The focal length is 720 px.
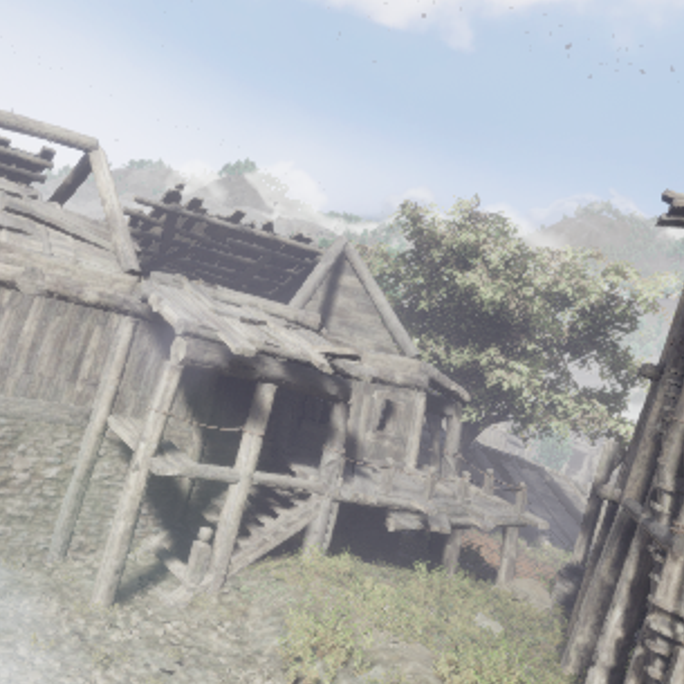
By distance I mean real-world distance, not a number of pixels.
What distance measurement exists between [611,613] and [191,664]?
683 cm

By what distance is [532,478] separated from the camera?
40.7m

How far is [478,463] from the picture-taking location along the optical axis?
128 feet

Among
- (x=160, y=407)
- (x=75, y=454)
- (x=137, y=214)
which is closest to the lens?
(x=160, y=407)

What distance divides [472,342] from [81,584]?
57.9 feet

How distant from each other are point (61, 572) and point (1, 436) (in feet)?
9.90

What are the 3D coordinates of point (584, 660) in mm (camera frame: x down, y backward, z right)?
(5755, -15219, 4327)

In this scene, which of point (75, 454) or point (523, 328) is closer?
point (75, 454)

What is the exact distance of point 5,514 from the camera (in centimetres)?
1402

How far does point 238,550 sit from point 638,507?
7483 mm

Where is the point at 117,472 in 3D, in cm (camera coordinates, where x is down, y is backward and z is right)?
(274, -1547, -489)

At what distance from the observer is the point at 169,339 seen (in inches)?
620

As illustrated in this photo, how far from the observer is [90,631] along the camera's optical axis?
12.5 meters

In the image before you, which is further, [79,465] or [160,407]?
[79,465]

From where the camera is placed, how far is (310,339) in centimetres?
1684

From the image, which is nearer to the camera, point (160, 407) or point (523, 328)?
point (160, 407)

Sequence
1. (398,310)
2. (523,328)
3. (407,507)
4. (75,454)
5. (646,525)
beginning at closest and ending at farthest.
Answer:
1. (646,525)
2. (75,454)
3. (407,507)
4. (523,328)
5. (398,310)

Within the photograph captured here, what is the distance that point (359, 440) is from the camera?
66.1 ft

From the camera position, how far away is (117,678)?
446 inches

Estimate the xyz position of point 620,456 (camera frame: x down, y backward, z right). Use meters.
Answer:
(3.08, -22.88, 7.81)

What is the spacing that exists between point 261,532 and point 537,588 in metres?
9.19

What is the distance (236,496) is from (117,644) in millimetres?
3537

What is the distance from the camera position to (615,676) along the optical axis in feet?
42.6
